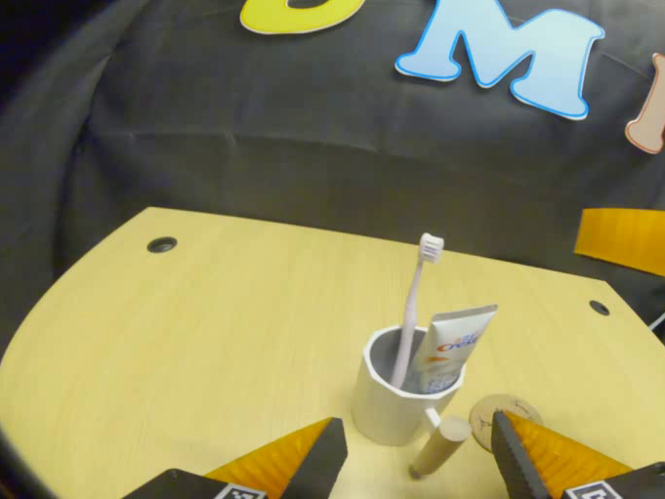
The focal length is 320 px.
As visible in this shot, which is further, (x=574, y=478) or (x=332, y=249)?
(x=332, y=249)

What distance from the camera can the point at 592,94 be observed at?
0.39 m

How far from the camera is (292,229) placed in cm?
64.7

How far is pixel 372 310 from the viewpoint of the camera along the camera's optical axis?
43.9 cm

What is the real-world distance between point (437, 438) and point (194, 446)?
217 millimetres

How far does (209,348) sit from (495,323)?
0.42 metres

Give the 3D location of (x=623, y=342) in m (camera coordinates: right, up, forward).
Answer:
(0.564, -0.201, 0.391)

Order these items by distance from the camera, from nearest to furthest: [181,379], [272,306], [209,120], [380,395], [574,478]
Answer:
[574,478] → [380,395] → [181,379] → [272,306] → [209,120]

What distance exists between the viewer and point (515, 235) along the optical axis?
1.916 ft

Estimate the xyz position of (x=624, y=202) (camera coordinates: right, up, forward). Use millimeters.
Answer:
(640, 151, 472)

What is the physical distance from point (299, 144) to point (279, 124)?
0.06m

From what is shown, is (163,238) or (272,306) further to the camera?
(163,238)

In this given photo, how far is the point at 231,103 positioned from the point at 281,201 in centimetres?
26.6

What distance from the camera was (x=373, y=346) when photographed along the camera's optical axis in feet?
0.79

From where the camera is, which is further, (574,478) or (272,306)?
(272,306)

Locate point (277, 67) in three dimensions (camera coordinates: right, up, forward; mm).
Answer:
(-134, 394, 506)

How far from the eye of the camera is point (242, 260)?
52.0 centimetres

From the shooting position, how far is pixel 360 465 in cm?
21.6

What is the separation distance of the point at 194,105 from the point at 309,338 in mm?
585

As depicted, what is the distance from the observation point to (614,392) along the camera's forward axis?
0.918ft

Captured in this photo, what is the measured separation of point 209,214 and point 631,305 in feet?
3.78

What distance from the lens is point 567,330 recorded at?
42.5 centimetres

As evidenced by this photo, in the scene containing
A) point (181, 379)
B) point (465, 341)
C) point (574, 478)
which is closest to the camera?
point (574, 478)
